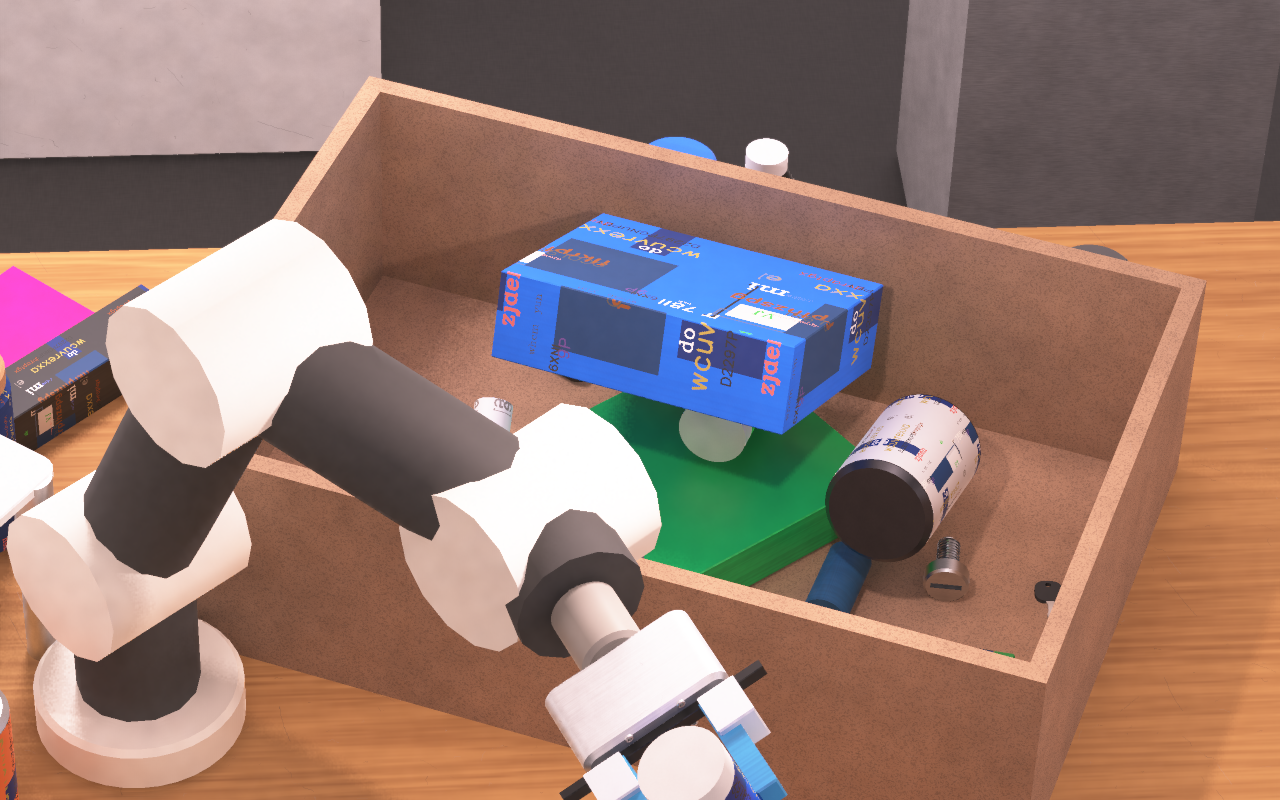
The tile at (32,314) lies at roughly 2.98 m from the camera.
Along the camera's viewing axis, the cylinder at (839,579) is 2.76 m out.
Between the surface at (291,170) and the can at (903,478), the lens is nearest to the can at (903,478).
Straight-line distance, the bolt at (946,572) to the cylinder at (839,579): 0.07 m.
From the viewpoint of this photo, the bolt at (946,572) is 2.77 m away.
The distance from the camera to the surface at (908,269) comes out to 2.85 m.
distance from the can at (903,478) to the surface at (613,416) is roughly 0.25 m
